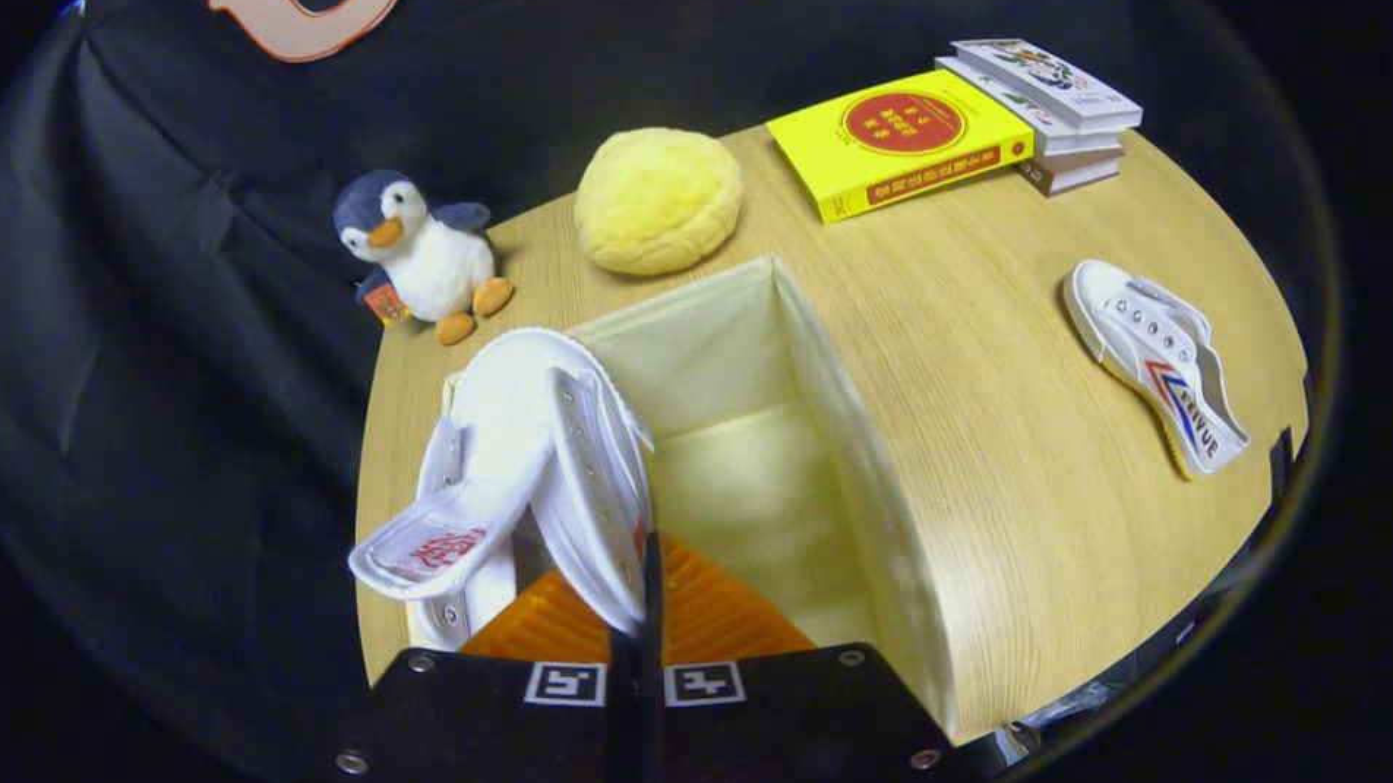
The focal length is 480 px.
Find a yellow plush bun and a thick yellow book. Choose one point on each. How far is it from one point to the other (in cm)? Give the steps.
Yellow plush bun: pixel (660, 185), depth ≈ 38.6 cm
Thick yellow book: pixel (915, 133), depth ≈ 38.7 cm
Difference in the image plane ≈ 28.0 cm
Depth difference = 38.7 − 38.6 = 0.1 cm
Distance = √(difference in the image plane² + depth difference²) = √(28.0² + 0.1²) = 28.0 cm
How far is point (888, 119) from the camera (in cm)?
41.3
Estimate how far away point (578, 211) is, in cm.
43.5
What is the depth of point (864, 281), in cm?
38.5
